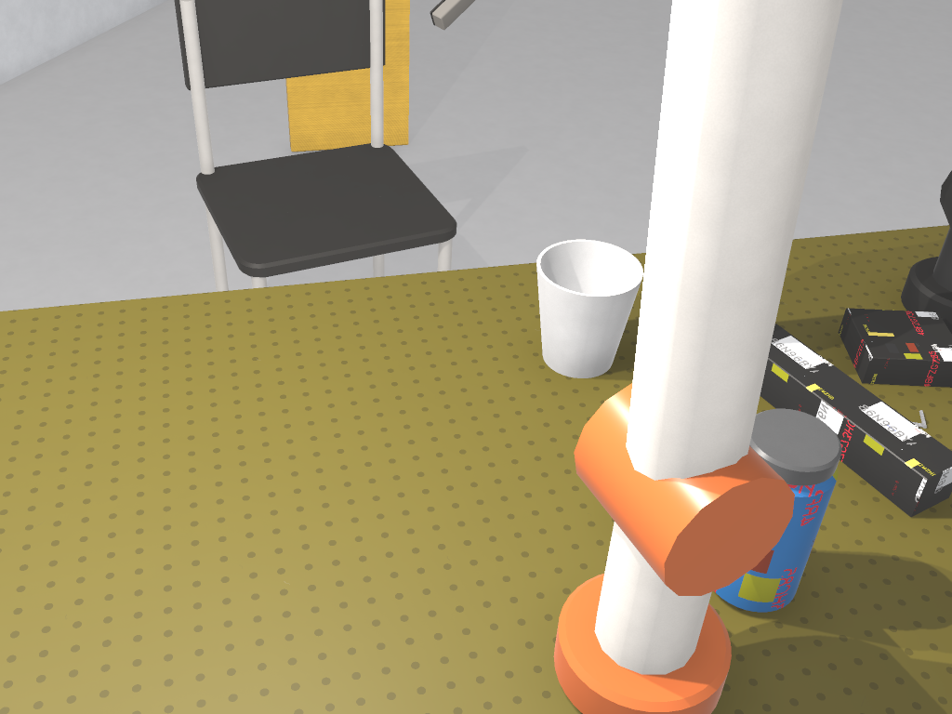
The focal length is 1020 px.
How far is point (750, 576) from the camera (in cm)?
64.6
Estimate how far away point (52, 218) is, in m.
2.850
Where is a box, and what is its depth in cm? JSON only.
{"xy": [898, 347], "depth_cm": 87.2}
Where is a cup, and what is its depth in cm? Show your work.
Location: (581, 317)
Edge pixels: (589, 240), (589, 377)
Span in pixels = 377 - 240 = 137 px
True span ≈ 11.7 cm
Depth = focal length · true span / span in pixels = 1020 · 11.7 / 137 = 87.1 cm
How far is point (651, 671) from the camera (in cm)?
58.5
